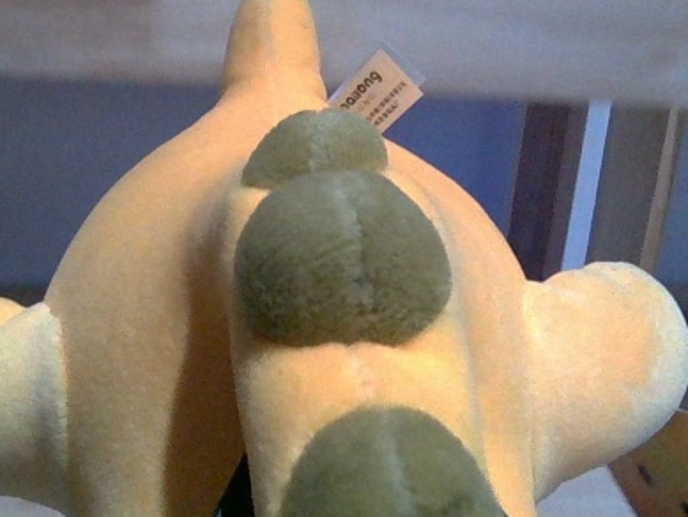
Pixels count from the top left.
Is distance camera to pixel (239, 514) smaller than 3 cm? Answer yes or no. no
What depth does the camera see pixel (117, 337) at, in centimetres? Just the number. 12.7
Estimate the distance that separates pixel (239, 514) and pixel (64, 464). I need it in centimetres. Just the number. 7.5
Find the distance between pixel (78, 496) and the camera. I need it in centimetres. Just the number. 12.8
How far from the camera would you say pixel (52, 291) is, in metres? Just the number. 0.145
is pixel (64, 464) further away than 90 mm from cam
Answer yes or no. yes
